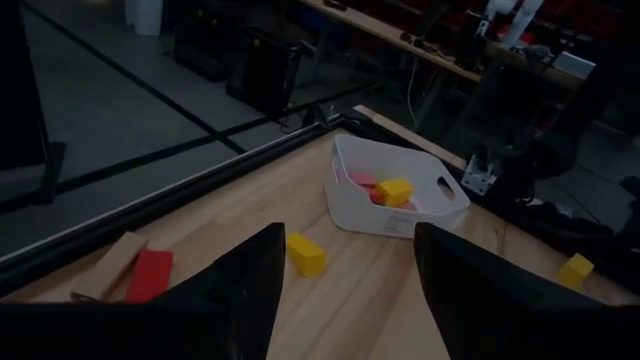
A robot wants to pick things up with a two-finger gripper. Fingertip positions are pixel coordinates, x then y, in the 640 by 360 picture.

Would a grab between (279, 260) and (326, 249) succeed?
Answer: Yes

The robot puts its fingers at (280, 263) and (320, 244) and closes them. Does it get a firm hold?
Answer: Yes

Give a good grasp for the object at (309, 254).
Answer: [[295, 283], [314, 234]]

